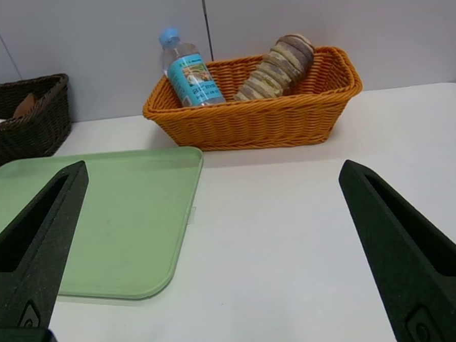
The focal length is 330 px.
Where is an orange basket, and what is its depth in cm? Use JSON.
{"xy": [291, 120], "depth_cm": 43.4}
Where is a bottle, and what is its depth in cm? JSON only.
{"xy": [187, 73], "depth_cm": 51.7}
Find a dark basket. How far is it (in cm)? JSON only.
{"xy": [28, 136], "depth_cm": 56.0}
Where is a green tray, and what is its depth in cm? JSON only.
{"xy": [126, 246], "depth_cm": 38.6}
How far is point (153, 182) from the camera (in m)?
0.48
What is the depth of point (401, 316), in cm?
8.8
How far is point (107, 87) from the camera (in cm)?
66.2
